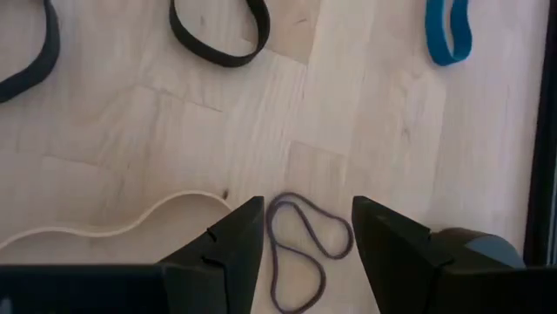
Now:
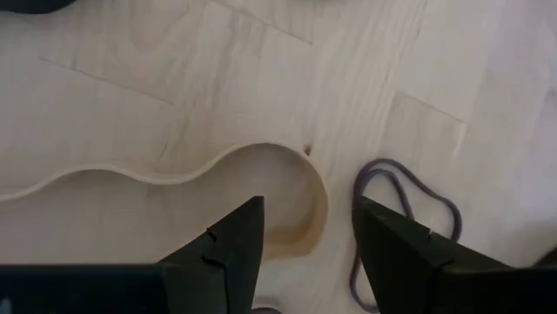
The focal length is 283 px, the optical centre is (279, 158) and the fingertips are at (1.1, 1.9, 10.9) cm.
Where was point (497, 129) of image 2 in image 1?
[370, 160]
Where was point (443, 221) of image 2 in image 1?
[339, 235]
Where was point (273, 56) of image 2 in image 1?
[191, 124]
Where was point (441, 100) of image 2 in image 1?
[327, 143]
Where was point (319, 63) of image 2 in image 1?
[229, 126]
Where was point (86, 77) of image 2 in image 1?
[31, 154]
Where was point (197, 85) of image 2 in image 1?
[130, 152]
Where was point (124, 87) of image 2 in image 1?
[65, 160]
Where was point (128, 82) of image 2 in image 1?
[69, 155]
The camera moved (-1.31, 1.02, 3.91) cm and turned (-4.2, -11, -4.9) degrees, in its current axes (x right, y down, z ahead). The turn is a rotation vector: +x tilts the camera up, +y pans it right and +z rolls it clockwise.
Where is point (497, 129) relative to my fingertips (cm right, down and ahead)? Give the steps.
In image 1: (370, 160)
Lens distortion: small
Without the rotation = (370, 160) rotated by (4.2, 11, 4.9) degrees = (435, 149)
Shift in x = 435 − 497 = -62 px
Pixels from centre = 435 − 279 = 156 px
Depth = (focal length × move right − pixels from centre × move ahead) ÷ shift = (283 × (-1.31) − 156 × 3.91) ÷ (-62) = (-370.73 − 609.96) ÷ (-62) = -980.69 ÷ (-62) = 15.8 cm
Right of the camera = (x − centre x) × depth ÷ focal length = (497 − 279) × 15.8 ÷ 283 = 12.2 cm
Down from the camera = (y − centre y) × depth ÷ focal length = (129 − 158) × 15.8 ÷ 283 = -1.6 cm
Offset = (right, down, depth) − fingertips = (12.2, -1.6, 15.8) − (1.1, 1.9, 10.9) = (11.1, -3.5, 4.9) cm
Would closing now pinch that exact spot? no
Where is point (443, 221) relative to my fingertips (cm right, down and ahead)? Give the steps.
In image 1: (339, 235)
Lens distortion: small
Without the rotation = (339, 235) rotated by (4.2, 11, 4.9) degrees = (391, 224)
Shift in x = 391 − 443 = -52 px
Pixels from centre = 391 − 279 = 112 px
Depth = (focal length × move right − pixels from centre × move ahead) ÷ shift = (283 × (-1.31) − 112 × 3.91) ÷ (-52) = (-370.73 − 437.92) ÷ (-52) = -808.65 ÷ (-52) = 15.6 cm
Right of the camera = (x − centre x) × depth ÷ focal length = (443 − 279) × 15.6 ÷ 283 = 9.0 cm
Down from the camera = (y − centre y) × depth ÷ focal length = (221 − 158) × 15.6 ÷ 283 = 3.5 cm
Offset = (right, down, depth) − fingertips = (9.0, 3.5, 15.6) − (1.1, 1.9, 10.9) = (7.9, 1.6, 4.7) cm
Would closing now pinch that exact spot? no
